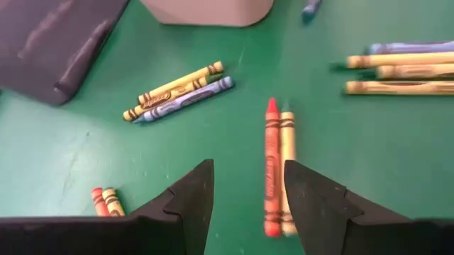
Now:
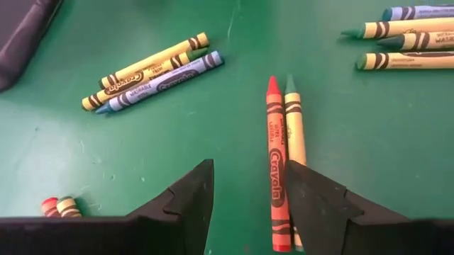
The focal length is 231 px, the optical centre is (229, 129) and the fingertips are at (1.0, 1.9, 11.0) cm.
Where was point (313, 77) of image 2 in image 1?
[305, 99]
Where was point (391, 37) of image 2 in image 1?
[371, 68]
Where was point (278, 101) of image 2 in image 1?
[275, 118]
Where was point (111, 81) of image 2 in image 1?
[145, 98]
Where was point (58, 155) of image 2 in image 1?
[103, 155]
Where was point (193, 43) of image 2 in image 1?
[210, 69]
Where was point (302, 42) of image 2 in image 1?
[298, 70]
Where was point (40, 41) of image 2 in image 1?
[92, 65]
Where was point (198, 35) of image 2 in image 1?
[215, 63]
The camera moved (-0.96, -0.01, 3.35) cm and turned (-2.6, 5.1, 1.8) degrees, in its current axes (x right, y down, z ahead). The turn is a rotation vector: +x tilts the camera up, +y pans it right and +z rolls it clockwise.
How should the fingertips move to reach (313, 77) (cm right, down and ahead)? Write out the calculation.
Same point in image 1: (305, 99)
Lens distortion: small
Corrected for the turn = (305, 99) rotated by (2.6, -5.1, -1.8) degrees = (282, 87)
Disparity in x = 282 - 313 = -31 px
Pixels from centre = 282 - 229 = 53 px
Depth = (focal length * move right - pixels from centre * move ahead) / disparity = (231 * (-0.96) - 53 * 3.35) / (-31) = (-221.76 - 177.55) / (-31) = -399.31 / (-31) = 12.9 cm
Right of the camera = (x - centre x) * depth / focal length = (313 - 229) * 12.9 / 231 = 4.7 cm
Down from the camera = (y - centre y) * depth / focal length = (77 - 129) * 12.9 / 231 = -2.9 cm
From the fingertips = (right, down, depth) - fingertips = (4.7, -2.9, 12.9) - (1.0, 1.9, 11.0) = (3.7, -4.8, 1.9) cm
Between the fingers? no
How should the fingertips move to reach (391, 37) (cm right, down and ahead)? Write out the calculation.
Same point in image 1: (371, 68)
Lens distortion: small
Corrected for the turn = (371, 68) rotated by (2.6, -5.1, -1.8) degrees = (344, 56)
Disparity in x = 344 - 391 = -47 px
Pixels from centre = 344 - 229 = 115 px
Depth = (focal length * move right - pixels from centre * move ahead) / disparity = (231 * (-0.96) - 115 * 3.35) / (-47) = (-221.76 - 385.25) / (-47) = -607.01 / (-47) = 12.9 cm
Right of the camera ~ 9.2 cm
Down from the camera ~ -5.3 cm
From the fingertips = (right, down, depth) - fingertips = (9.2, -5.3, 12.9) - (1.0, 1.9, 11.0) = (8.2, -7.2, 1.9) cm
Between the fingers? no
